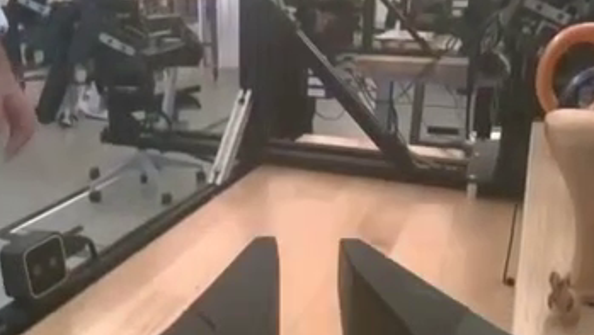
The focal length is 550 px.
Q: Any idea how far the spot at pixel (222, 264) is from the spot at pixel (390, 242) (cm)?
A: 17.8
Q: distance from the spot at pixel (346, 182) to the spot at pixel (91, 293) (cm)?
A: 38.7
Q: Tell me how far it is between the spot at pixel (329, 73) and the spot at pixel (419, 240). Measure in cm.
A: 27.3
Q: As seen in the photo, which lies farther from the camera: the spot at pixel (419, 240) or the spot at pixel (91, 293)?
A: spot at pixel (419, 240)
Q: distance from camera to the spot at pixel (215, 250) (cm)?
A: 55.5
Q: From the camera's point of view, which is nearer: the spot at pixel (346, 182) or the spot at pixel (390, 242)?
A: spot at pixel (390, 242)
